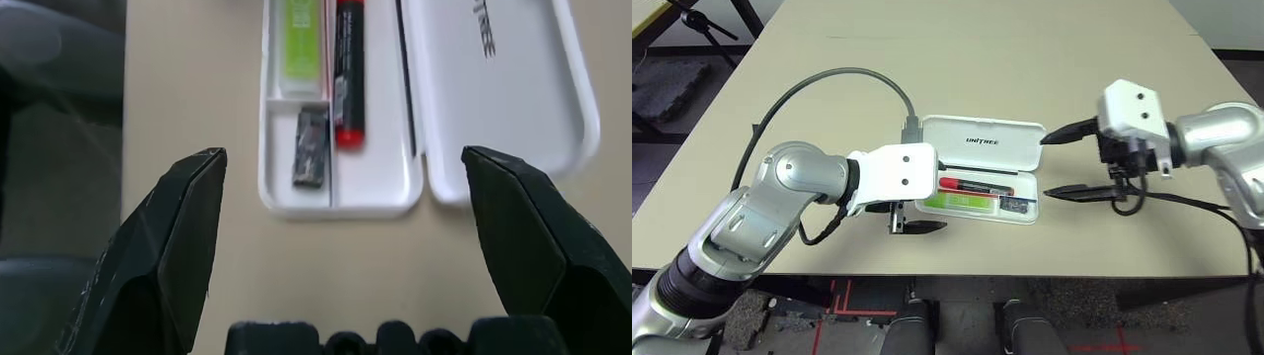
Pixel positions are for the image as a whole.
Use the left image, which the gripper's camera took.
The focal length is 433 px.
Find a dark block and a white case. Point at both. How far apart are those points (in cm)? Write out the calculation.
Dark block: pixel (311, 149), depth ≈ 24.1 cm
White case: pixel (348, 187), depth ≈ 23.7 cm
Difference in the image plane ≈ 2.9 cm
Depth difference = 24.1 - 23.7 = 0.4 cm
Total distance = √(difference in the image plane² + depth difference²) = √(2.9² + 0.4²) = 2.9 cm
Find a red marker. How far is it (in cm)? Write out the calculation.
Position in the image: (348, 57)
Edge pixels: (335, 58), (364, 58)
Apparent span = 364 - 335 = 29 px
Physical span ≈ 1.7 cm
Distance from the camera = focal length × physical span / apparent span = 433 × 1.7 / 29 = 25.4 cm
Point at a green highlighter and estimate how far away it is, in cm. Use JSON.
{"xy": [298, 10], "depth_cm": 27.0}
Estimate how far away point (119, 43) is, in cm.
46.9
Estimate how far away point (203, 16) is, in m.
0.274
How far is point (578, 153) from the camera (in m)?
0.172
